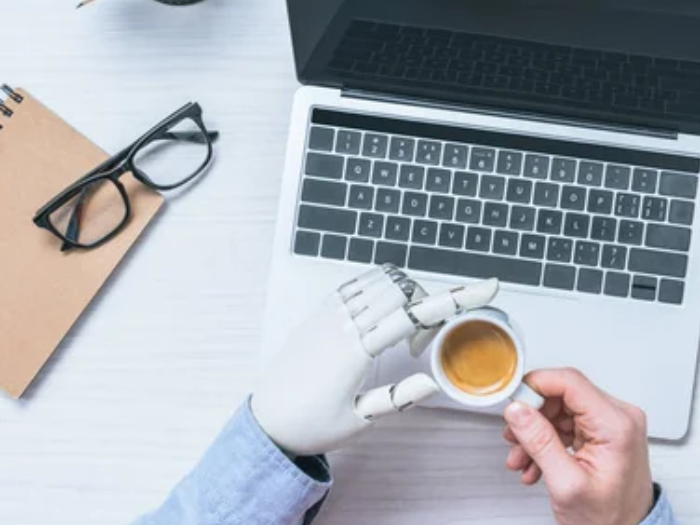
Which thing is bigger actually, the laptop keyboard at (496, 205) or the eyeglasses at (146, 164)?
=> The laptop keyboard, by longest dimension.
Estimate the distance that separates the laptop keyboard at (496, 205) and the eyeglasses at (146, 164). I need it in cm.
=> About 25.0 cm apart.
